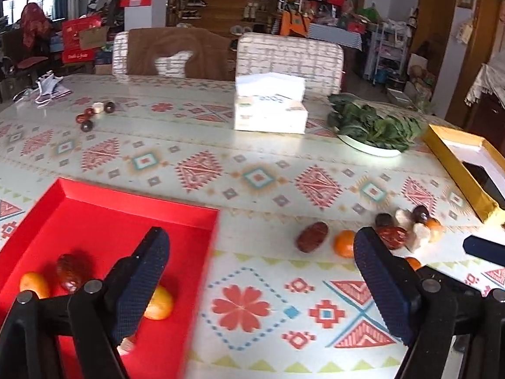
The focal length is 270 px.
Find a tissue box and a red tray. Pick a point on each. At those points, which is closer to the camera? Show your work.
Tissue box: at (262, 113), depth ≈ 49.4 cm
Red tray: at (97, 223), depth ≈ 27.9 cm
Depths: 27.9 < 49.4
Closer: red tray
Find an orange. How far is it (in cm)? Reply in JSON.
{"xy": [160, 306], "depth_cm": 19.0}
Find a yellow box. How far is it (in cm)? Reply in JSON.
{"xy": [487, 209], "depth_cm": 33.7}
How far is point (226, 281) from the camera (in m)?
0.25
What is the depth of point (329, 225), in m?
0.33
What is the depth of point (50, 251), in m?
0.23
